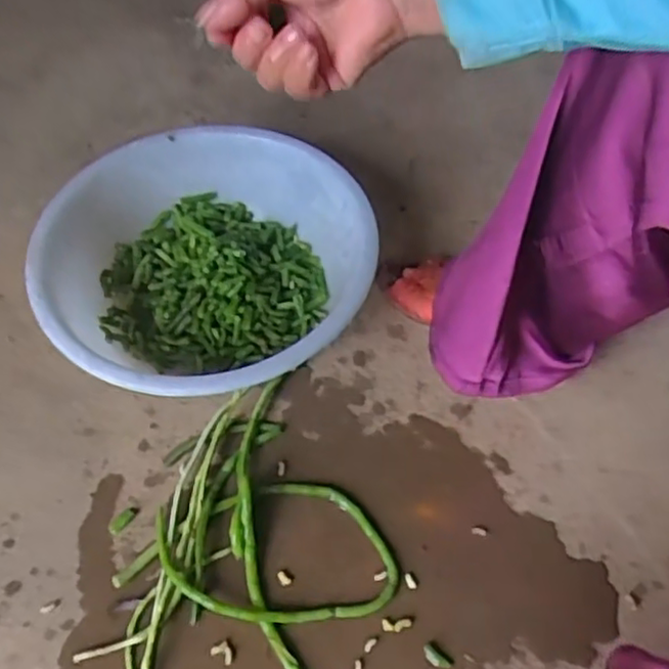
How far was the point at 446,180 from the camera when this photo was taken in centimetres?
92.1

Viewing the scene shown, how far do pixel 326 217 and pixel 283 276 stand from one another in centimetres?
8.4

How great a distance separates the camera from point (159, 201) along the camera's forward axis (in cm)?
84.1

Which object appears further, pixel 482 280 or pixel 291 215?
pixel 291 215

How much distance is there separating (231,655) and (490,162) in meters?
0.67

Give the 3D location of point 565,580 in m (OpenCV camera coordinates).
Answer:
(0.204, 0.218, 0.625)

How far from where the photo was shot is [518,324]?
62.1 centimetres

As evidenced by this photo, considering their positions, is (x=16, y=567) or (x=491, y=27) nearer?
(x=491, y=27)

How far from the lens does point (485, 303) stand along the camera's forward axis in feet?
1.74

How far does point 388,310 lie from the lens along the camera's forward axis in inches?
31.33

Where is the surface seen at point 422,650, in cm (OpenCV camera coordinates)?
(7.4, 26.3, 58.9)

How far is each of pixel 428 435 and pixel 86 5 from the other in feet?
3.25

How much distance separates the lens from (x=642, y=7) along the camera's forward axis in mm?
314

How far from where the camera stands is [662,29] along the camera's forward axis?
0.32 meters

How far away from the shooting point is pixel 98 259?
0.79m

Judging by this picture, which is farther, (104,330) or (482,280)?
(104,330)

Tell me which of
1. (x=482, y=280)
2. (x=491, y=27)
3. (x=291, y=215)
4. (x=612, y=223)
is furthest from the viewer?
(x=291, y=215)

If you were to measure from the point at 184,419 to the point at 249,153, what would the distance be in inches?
12.57

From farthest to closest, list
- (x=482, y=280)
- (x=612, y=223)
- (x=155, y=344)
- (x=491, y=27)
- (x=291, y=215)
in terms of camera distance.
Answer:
(x=291, y=215) > (x=155, y=344) > (x=482, y=280) > (x=612, y=223) > (x=491, y=27)

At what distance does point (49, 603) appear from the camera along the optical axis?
0.61 meters

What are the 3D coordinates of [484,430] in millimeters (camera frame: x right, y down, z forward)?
(152, 97, 714)

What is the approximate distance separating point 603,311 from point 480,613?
0.28 meters

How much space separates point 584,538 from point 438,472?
145 mm
